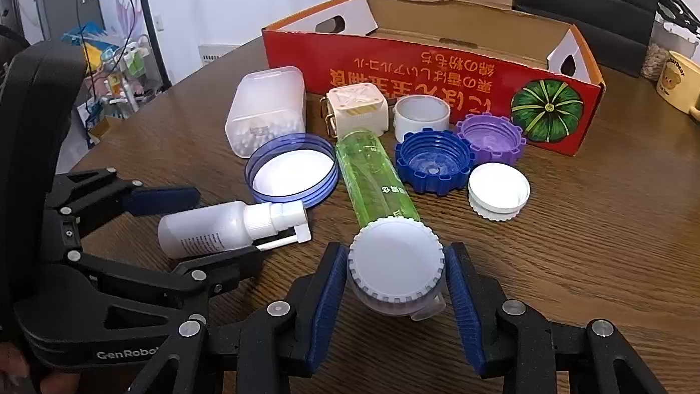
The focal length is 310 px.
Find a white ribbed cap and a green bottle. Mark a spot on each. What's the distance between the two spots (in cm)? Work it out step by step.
White ribbed cap: at (396, 260), depth ≈ 11.2 cm
Green bottle: at (376, 192), depth ≈ 16.7 cm
Gap across the image ≈ 2.4 cm
Depth gap = 16.7 - 11.2 = 5.5 cm
Distance = √(gap across the image² + depth gap²) = √(2.4² + 5.5²) = 6.0 cm
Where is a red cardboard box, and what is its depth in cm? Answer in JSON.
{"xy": [530, 70], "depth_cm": 20.2}
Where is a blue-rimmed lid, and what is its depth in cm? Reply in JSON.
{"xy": [435, 160], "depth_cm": 21.1}
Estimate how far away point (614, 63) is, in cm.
41.4
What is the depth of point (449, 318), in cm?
13.9
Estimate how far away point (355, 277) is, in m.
0.11
